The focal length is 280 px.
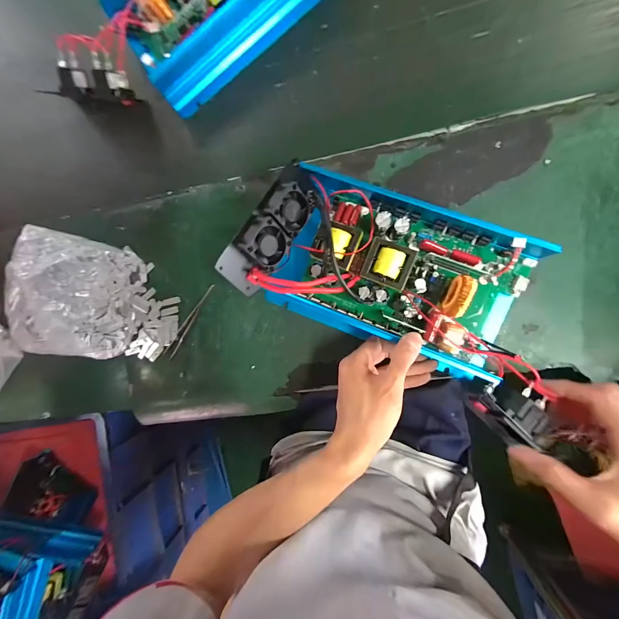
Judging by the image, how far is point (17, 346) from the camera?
38.4 cm

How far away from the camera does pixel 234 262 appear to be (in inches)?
10.73

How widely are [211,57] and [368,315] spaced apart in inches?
15.05

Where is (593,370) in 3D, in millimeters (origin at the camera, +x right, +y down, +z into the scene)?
(306, 66, 302)

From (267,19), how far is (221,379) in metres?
0.464

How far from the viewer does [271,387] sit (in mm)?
363

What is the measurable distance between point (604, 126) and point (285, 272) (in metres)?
0.376

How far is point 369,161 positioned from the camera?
1.079ft

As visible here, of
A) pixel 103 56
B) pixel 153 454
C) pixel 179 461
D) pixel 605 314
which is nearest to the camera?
pixel 605 314

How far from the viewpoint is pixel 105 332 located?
0.387 m

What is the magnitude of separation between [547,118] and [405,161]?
0.151m

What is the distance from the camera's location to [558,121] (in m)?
0.302

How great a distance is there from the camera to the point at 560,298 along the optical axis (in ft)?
1.006

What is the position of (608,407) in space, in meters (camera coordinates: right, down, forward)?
(0.245, 0.080, 0.230)

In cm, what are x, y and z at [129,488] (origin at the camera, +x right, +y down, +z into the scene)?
(-37.4, 37.2, 58.3)

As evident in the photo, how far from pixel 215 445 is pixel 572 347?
0.943 m

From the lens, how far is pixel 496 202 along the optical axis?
1.037ft

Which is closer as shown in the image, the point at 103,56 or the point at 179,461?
the point at 103,56

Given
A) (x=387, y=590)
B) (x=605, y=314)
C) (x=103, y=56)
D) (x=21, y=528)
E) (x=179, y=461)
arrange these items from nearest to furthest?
(x=387, y=590), (x=605, y=314), (x=103, y=56), (x=21, y=528), (x=179, y=461)

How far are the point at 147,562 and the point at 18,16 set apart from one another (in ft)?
4.283

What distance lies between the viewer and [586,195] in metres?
0.300

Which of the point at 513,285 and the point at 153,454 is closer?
the point at 513,285

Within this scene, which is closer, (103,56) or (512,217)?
(512,217)
